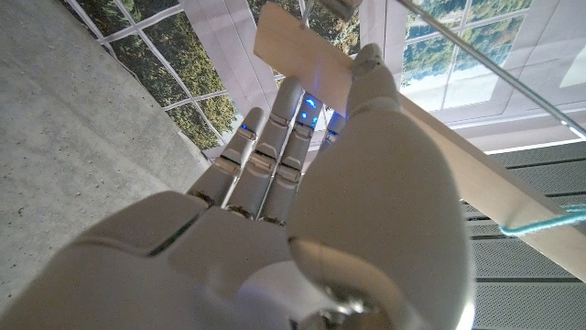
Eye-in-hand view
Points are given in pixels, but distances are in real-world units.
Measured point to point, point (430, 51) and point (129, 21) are 0.72 metres apart.
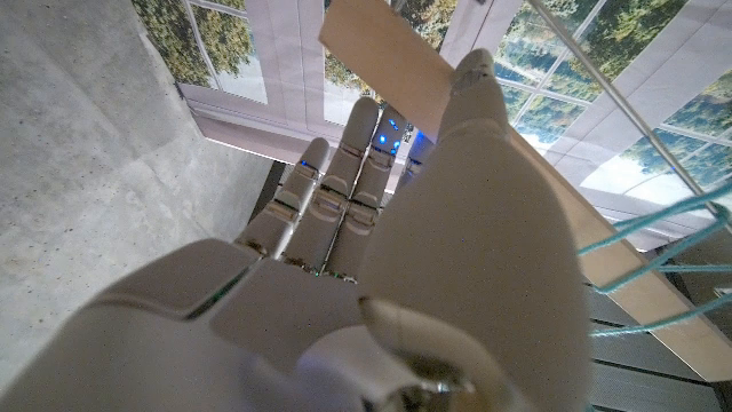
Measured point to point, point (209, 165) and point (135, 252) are 0.38 metres apart.
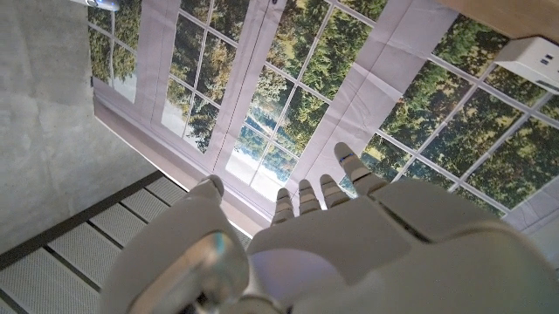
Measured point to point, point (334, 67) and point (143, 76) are 0.66 metres apart.
